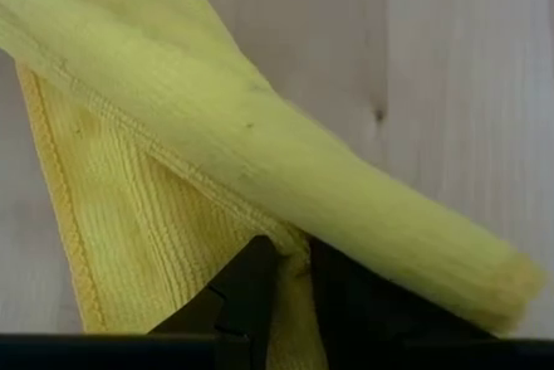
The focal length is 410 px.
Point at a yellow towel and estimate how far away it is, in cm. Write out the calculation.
Location: (191, 166)
Endpoints: (75, 286), (258, 71)
Span in pixels = √((258 − 75)² + (286 − 71)²) = 282 px
Actual span ≈ 7.6 cm
Depth = focal length × actual span ÷ span in pixels = 410 × 7.6 ÷ 282 = 11.0 cm
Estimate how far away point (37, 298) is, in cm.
11.2
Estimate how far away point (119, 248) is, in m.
0.11
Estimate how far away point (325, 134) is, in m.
0.10
